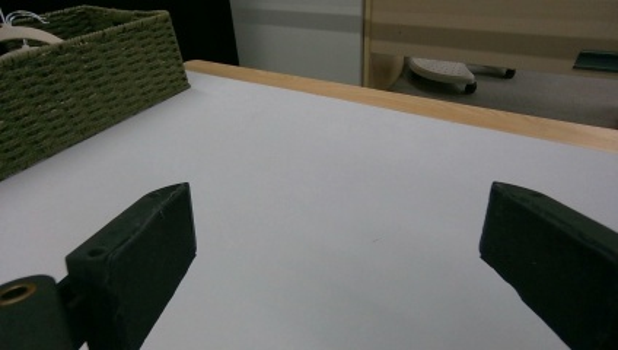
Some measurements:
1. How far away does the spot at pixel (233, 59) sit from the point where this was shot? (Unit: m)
1.506 metres
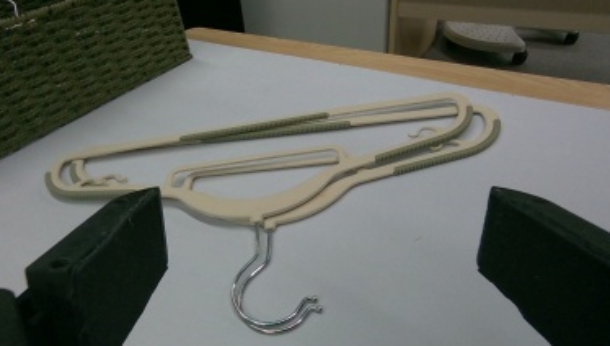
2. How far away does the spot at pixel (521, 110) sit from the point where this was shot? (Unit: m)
0.342 metres
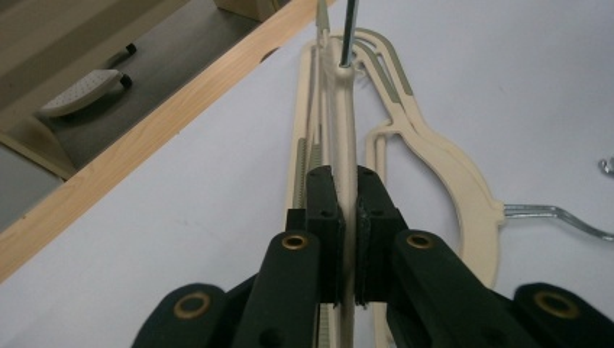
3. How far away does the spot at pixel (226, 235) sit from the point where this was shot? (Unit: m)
0.230 metres
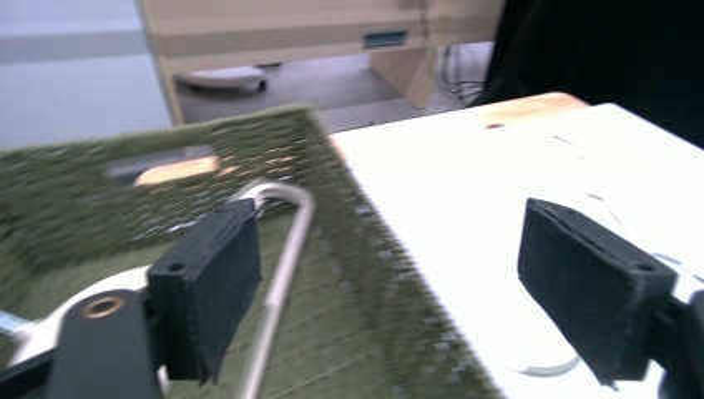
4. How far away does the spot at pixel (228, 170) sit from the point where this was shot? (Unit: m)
0.332 metres
